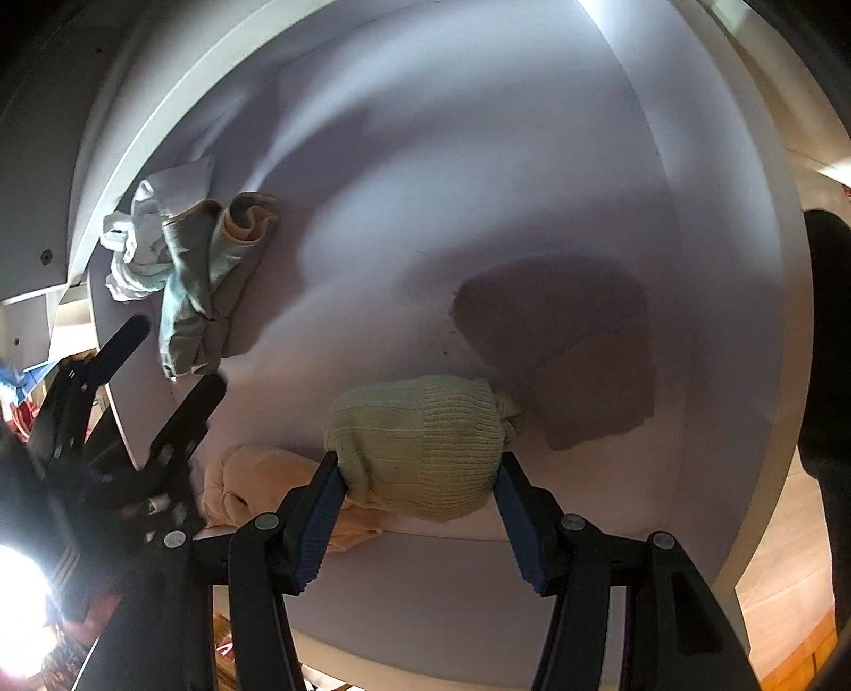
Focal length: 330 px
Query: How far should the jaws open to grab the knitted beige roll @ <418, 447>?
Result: 6.2 cm
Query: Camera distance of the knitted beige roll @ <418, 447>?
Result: 10.6 cm
